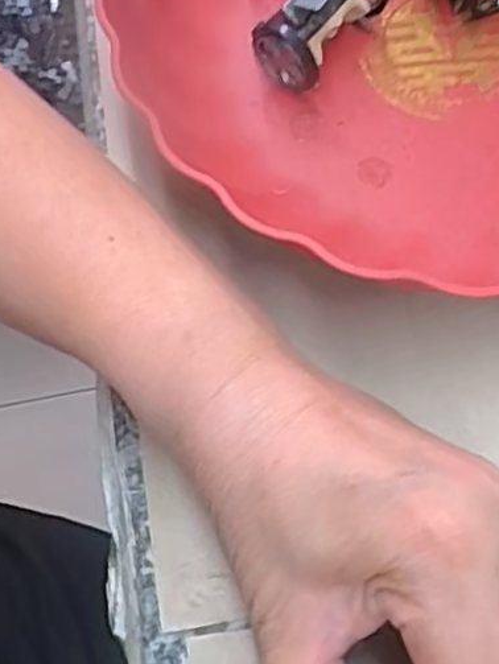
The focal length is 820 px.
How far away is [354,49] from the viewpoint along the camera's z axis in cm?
31.3

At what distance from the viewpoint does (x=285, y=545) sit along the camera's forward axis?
0.20 meters

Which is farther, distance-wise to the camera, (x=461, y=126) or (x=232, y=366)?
(x=461, y=126)

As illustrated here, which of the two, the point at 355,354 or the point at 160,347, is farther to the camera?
the point at 355,354

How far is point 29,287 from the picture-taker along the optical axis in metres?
0.22

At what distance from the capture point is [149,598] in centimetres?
24.8

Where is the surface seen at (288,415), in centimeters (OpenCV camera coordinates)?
(1.0, 2.1, 20.7)

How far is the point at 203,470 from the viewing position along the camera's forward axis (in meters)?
0.21

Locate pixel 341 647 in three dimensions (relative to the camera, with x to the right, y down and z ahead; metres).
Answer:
(0.023, 0.078, 0.206)

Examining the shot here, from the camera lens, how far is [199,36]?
0.31 metres

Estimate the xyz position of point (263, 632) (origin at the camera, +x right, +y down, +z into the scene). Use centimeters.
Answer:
(0.3, 7.5, 20.8)

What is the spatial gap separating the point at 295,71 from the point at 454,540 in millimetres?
182

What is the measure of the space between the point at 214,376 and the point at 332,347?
0.07 meters

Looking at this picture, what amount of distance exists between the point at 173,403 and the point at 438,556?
0.258ft

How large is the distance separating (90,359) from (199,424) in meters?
0.04

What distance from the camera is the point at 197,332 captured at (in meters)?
0.22

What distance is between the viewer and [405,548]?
18.2 centimetres

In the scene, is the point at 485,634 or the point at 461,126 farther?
the point at 461,126

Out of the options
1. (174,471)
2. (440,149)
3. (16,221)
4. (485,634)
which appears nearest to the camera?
(485,634)

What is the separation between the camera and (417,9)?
0.32 meters

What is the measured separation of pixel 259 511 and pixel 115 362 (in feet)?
0.18

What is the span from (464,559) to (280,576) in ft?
0.15

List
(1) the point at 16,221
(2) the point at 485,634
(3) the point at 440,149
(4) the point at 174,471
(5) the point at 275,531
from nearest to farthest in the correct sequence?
1. (2) the point at 485,634
2. (5) the point at 275,531
3. (1) the point at 16,221
4. (4) the point at 174,471
5. (3) the point at 440,149
